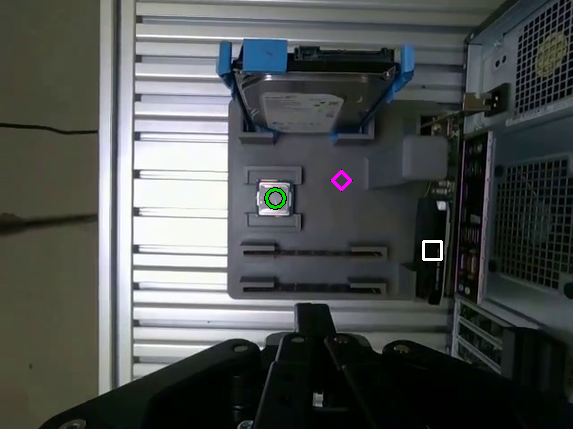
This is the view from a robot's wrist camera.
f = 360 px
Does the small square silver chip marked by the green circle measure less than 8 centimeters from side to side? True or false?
True.
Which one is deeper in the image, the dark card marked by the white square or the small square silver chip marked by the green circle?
small square silver chip
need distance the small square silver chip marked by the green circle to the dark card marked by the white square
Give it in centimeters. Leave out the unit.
15.2
